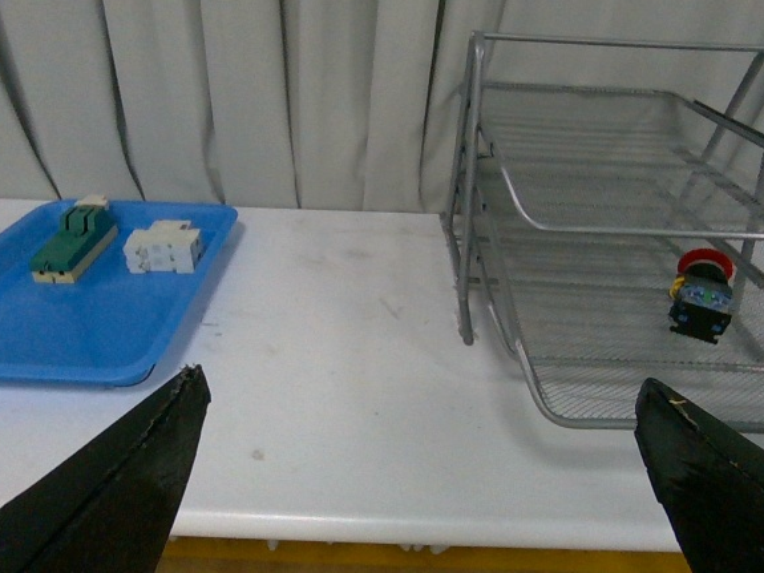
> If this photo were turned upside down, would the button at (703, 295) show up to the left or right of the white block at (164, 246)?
left
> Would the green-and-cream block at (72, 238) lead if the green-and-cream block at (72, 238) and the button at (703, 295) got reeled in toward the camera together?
no
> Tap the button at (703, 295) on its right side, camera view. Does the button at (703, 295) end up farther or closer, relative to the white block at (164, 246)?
closer
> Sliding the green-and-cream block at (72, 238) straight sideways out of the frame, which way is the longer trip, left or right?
right
